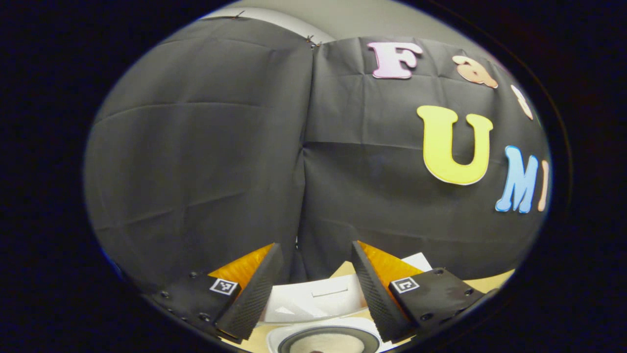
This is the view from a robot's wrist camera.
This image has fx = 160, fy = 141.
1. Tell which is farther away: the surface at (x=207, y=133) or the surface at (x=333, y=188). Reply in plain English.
The more distant is the surface at (x=333, y=188).
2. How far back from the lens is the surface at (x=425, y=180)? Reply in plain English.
Around 49.8 cm.
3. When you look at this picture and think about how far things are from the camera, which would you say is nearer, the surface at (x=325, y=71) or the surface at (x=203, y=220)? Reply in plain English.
The surface at (x=203, y=220) is the nearer one.
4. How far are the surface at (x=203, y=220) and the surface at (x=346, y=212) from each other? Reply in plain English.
Roughly 62.3 cm.
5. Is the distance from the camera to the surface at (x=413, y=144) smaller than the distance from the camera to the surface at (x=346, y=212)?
Yes
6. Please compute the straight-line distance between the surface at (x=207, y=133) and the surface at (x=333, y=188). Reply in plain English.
Roughly 59.6 cm.
